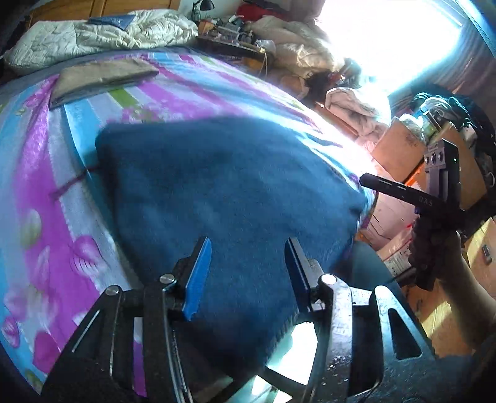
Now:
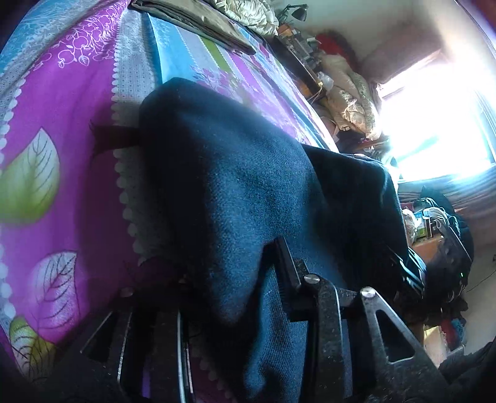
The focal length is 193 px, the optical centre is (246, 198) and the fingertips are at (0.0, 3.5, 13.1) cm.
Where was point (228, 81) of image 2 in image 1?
[130, 113]
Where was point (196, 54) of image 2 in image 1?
[102, 113]
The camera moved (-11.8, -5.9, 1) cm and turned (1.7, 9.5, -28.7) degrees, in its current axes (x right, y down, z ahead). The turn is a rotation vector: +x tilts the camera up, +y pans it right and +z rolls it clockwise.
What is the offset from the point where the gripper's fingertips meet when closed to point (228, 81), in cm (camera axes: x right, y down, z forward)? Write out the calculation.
Match in image 1: (130, 113)
Lens distortion: too large to triangulate
Depth ~ 23.4 cm
Right of the camera ~ -2.6 cm
Down from the camera ~ -16.6 cm
From the fingertips = (right, down, depth) - fingertips = (-2.6, -16.6, 23.4) - (0.0, 3.5, 13.1) = (-2.6, -20.1, 10.3) cm
Between the fingers? no
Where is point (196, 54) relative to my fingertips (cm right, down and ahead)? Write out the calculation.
Match in image 1: (102, 113)
Lens distortion: too large to triangulate
Depth ~ 20.2 cm
Right of the camera ~ -6.9 cm
Down from the camera ~ -19.8 cm
From the fingertips = (right, down, depth) - fingertips = (-6.9, -19.8, 20.2) - (0.0, 3.5, 13.1) = (-6.9, -23.3, 7.1) cm
Between the fingers? no
